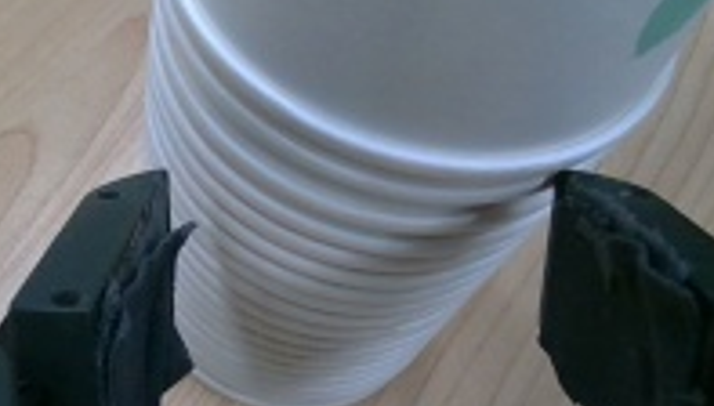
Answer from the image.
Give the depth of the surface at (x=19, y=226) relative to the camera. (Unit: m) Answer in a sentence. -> In camera coordinates, the surface at (x=19, y=226) has a depth of 0.182 metres.
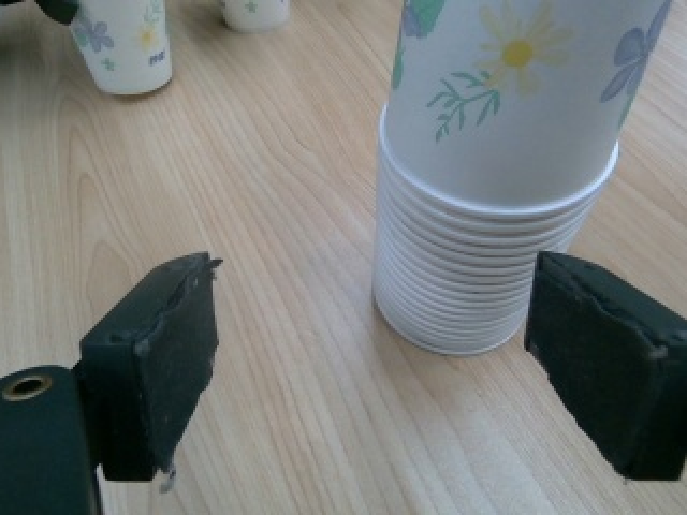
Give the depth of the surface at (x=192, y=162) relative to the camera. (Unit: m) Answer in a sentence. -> In camera coordinates, the surface at (x=192, y=162) has a depth of 0.282 metres.
